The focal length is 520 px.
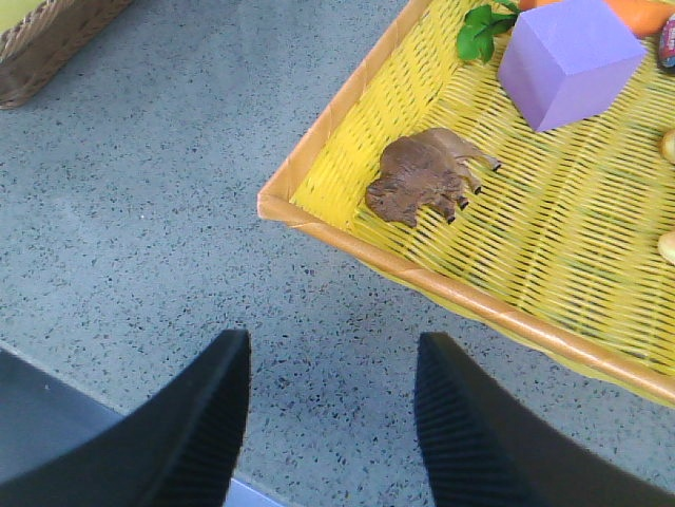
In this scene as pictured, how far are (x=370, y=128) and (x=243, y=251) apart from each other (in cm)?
11.0

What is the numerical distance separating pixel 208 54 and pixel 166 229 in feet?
0.52

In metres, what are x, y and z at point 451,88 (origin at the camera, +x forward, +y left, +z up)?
(0.391, -0.088, 0.114)

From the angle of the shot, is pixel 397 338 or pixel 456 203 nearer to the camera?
pixel 397 338

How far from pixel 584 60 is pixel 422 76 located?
0.332ft

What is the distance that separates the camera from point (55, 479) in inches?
2.35

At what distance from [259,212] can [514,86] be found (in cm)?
23.1

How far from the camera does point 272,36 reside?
16.61 inches

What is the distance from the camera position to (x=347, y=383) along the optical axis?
0.926ft

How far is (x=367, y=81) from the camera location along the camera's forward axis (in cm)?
30.5

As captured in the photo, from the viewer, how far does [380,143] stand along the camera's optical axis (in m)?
0.33

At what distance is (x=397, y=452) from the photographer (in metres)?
0.26

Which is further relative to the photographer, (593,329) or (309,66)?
(309,66)

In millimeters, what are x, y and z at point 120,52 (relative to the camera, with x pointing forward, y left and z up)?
(406, 165, 146)

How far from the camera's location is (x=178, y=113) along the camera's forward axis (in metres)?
0.38

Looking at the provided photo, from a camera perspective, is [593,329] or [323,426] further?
[593,329]

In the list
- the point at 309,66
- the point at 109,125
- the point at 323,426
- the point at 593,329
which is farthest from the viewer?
the point at 309,66

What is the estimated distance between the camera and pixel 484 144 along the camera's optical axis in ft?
1.19

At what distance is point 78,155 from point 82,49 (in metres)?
0.11

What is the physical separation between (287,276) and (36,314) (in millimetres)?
146

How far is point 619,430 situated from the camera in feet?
0.89

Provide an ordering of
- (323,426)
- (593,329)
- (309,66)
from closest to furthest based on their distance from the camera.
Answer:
1. (323,426)
2. (593,329)
3. (309,66)

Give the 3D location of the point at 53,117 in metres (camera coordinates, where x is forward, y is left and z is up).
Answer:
(0.374, 0.200, 0.088)
